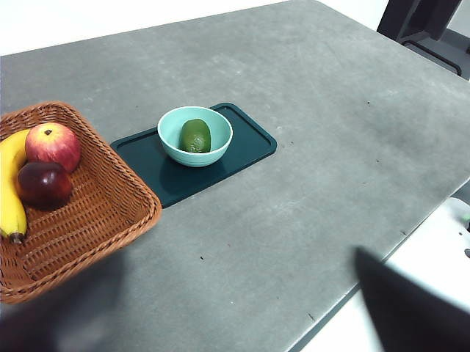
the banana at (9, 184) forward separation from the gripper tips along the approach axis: 29.5cm.
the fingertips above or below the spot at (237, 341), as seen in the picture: Above.
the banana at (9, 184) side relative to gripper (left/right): Left.
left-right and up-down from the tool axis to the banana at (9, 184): Left: 29.9cm and down: 9.0cm.
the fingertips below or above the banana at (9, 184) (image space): Below.
